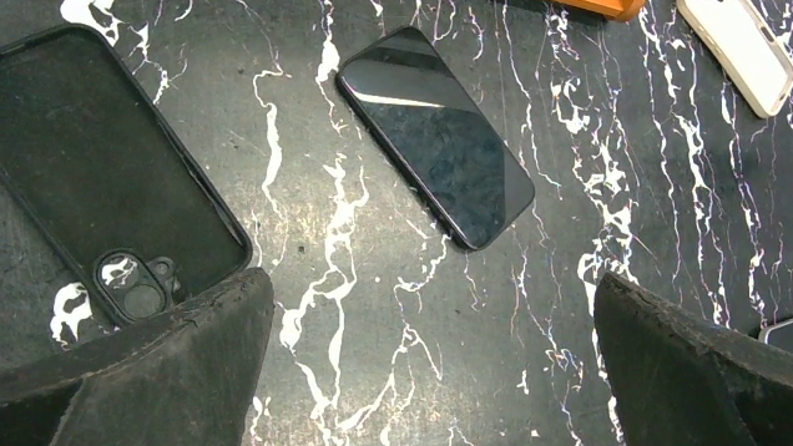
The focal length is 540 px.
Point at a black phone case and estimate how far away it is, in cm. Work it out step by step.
Pixel: (153, 218)
Endpoints: (31, 216), (164, 117)
Size in pixels = √((164 − 31)² + (216 − 117)²) = 166 px
Physical size ≈ 7.7 cm
Depth = focal length × physical size / size in pixels = 540 × 7.7 / 166 = 25.0 cm
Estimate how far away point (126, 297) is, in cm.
26.8
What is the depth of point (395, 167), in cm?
34.3
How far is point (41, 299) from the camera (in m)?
0.254
